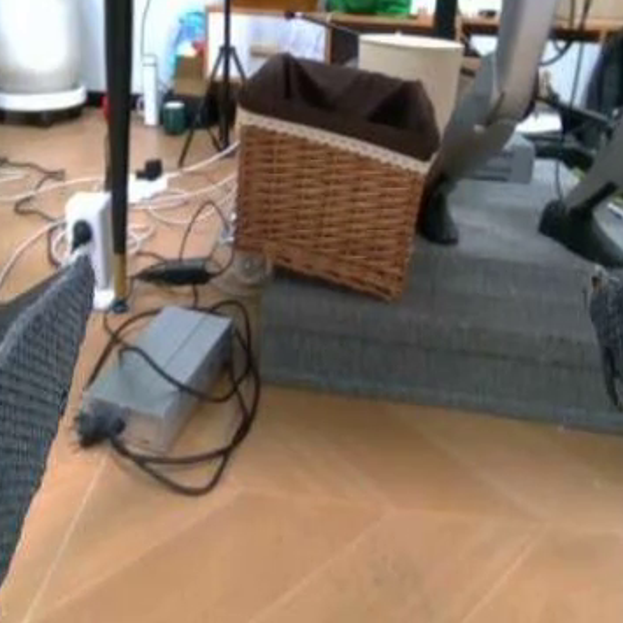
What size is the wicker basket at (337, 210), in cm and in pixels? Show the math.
Real span ≈ 28.7 cm
Edge pixels: (239, 183), (413, 231)
Span in pixels = √((413 - 239)² + (231 - 183)²) = 180 px
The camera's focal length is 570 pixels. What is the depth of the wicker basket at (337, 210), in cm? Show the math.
Depth = focal length × real span / span in pixels = 570 × 28.7 / 180 = 90.9 cm
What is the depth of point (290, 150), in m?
0.891
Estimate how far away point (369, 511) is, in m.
0.727
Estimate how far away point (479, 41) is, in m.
2.100
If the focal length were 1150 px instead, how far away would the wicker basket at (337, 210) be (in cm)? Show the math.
Depth = focal length × real span / span in pixels = 1150 × 28.7 / 180 = 183.4 cm
